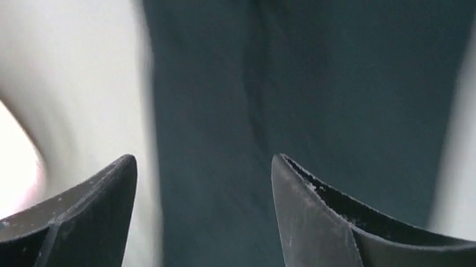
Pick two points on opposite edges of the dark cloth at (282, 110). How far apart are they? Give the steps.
Real size ≈ 23.8 cm
Edges: (155, 110), (449, 110)
Size in the image = 449 − 155 = 294 px
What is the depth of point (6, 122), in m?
0.432
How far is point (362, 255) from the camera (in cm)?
6.3
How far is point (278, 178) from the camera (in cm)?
13.5
